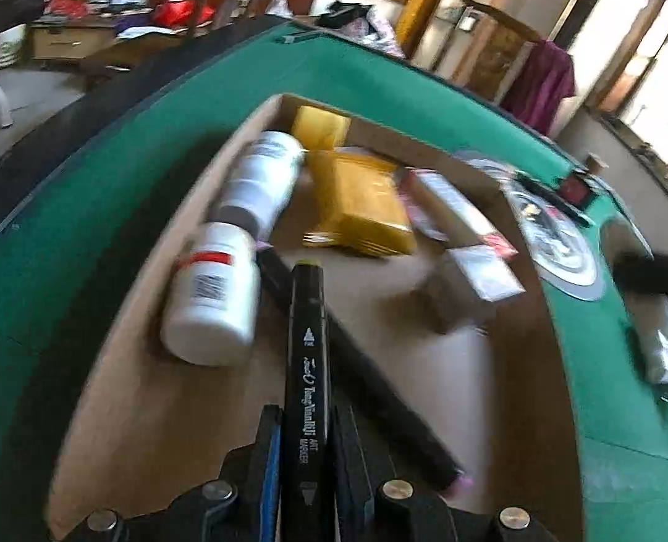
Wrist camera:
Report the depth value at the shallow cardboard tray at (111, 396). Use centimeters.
10.3 cm.
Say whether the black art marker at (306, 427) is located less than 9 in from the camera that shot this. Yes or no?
Yes.
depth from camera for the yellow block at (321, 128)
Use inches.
9.7 in.
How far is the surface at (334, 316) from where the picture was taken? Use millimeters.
170 mm.
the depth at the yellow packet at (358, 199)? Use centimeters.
20.5 cm.
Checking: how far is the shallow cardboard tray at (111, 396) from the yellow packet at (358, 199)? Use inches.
6.1 in.
